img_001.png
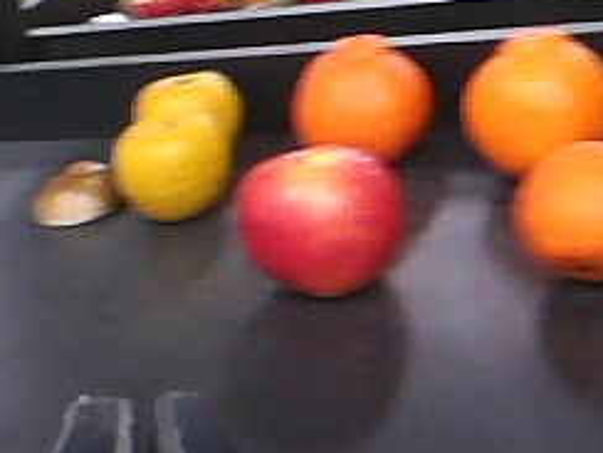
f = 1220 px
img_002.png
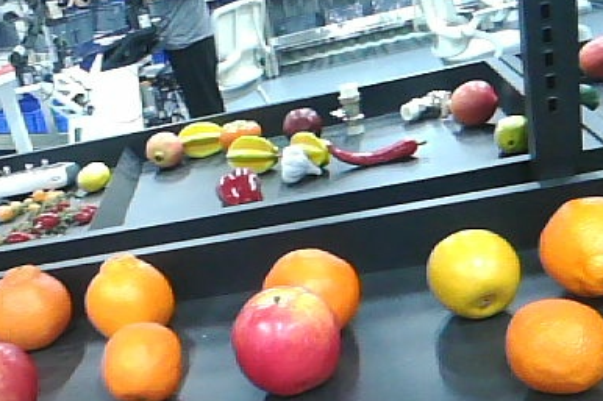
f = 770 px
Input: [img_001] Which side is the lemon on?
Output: Left.
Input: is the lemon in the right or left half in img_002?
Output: Right.
